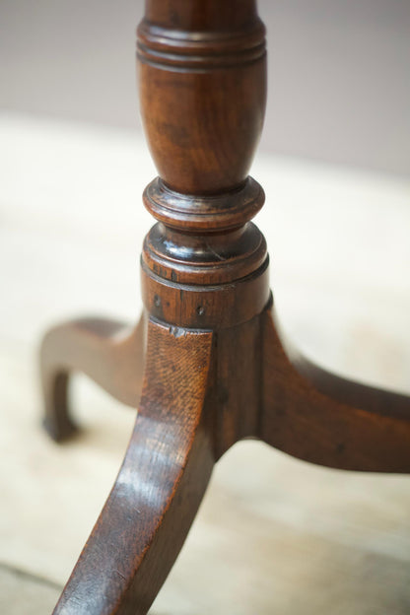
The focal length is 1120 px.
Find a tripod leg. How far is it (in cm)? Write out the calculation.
Position in the image: (151, 483)
Edge pixels: (109, 613), (200, 333)
Apparent size = √((200 − 109)² + (613 − 333)²) = 294 px
Physical size ≈ 17.0 cm
Distance from the camera = focal length × physical size / apparent size = 1120 × 17.0 / 294 = 64.8 cm
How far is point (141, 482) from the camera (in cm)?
65.0
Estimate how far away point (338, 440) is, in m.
0.718
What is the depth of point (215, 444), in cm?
68.9
